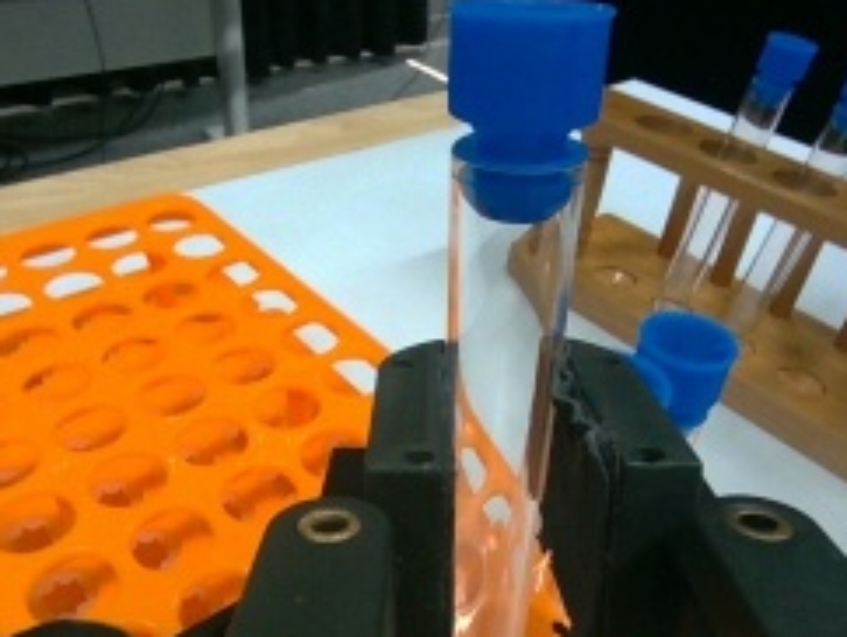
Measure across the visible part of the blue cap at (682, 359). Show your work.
Actual size ≈ 1.8 cm
Endpoints: (644, 321), (719, 395)
Size in the image = √((719 - 644)² + (395 - 321)²) = 105 px
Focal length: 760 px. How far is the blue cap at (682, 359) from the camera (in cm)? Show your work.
Depth = focal length × actual size / size in the image = 760 × 1.8 / 105 = 13.0 cm
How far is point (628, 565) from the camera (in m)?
0.068
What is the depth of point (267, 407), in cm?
21.1
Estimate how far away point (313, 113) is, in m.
2.164
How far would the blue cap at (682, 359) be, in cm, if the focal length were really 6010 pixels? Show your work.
Depth = focal length × actual size / size in the image = 6010 × 1.8 / 105 = 103.0 cm
